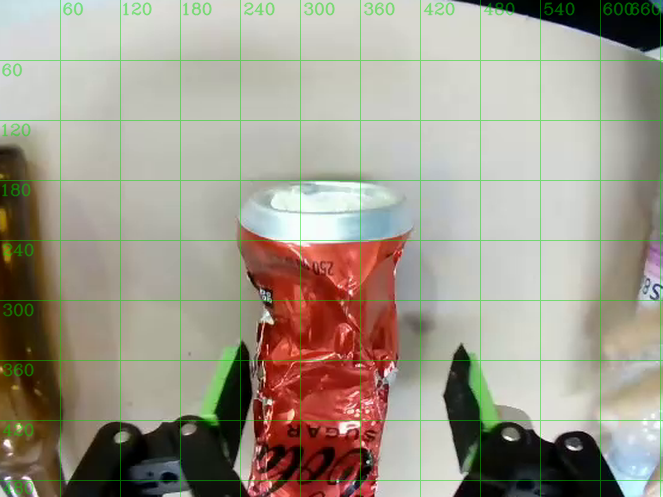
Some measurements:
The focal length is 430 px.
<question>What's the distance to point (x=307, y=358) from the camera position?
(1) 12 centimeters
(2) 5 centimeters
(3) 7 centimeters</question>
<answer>1</answer>
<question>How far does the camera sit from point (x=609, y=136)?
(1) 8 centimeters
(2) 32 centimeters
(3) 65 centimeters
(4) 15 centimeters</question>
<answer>4</answer>
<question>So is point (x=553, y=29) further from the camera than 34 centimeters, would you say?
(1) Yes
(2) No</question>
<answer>2</answer>
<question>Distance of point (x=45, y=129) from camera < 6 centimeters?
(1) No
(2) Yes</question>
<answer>1</answer>
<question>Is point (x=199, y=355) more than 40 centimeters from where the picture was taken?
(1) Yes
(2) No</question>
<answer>2</answer>
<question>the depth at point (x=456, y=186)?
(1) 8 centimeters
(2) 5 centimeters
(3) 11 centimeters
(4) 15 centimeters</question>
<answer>4</answer>
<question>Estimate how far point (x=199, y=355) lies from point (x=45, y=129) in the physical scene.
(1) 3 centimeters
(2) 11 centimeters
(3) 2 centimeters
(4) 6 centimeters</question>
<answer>2</answer>
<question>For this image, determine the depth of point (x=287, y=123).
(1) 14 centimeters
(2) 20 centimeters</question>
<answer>1</answer>
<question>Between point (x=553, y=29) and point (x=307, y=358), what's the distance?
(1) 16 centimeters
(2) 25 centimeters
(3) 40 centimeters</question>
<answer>1</answer>
